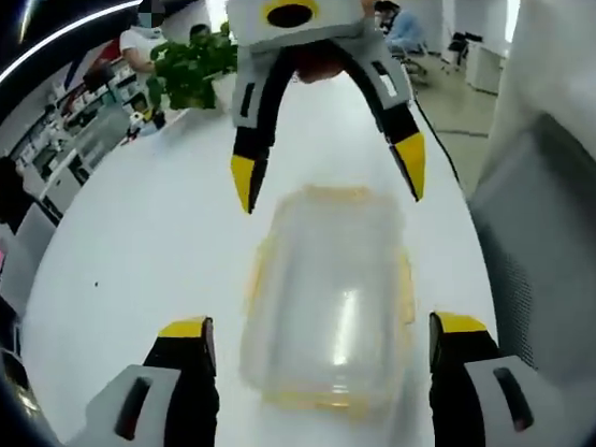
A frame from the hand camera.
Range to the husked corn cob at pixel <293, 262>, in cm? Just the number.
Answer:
not found
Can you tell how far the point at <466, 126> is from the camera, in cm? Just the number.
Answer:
161.4
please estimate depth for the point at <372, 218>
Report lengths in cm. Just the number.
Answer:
26.7
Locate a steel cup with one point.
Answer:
not found
